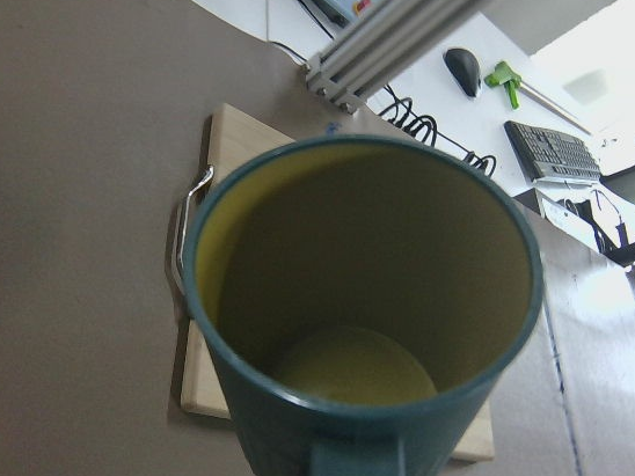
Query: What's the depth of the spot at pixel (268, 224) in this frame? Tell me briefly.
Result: The spot at pixel (268, 224) lies at roughly 14.6 cm from the camera.
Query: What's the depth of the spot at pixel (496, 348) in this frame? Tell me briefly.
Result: The spot at pixel (496, 348) lies at roughly 12.5 cm from the camera.
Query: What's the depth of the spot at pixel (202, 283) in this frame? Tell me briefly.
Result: The spot at pixel (202, 283) lies at roughly 12.5 cm from the camera.
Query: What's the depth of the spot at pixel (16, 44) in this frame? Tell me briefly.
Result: The spot at pixel (16, 44) lies at roughly 34.3 cm from the camera.
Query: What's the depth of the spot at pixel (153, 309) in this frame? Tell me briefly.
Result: The spot at pixel (153, 309) lies at roughly 34.1 cm from the camera.
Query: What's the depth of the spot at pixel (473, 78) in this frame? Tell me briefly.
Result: The spot at pixel (473, 78) lies at roughly 109.2 cm from the camera.
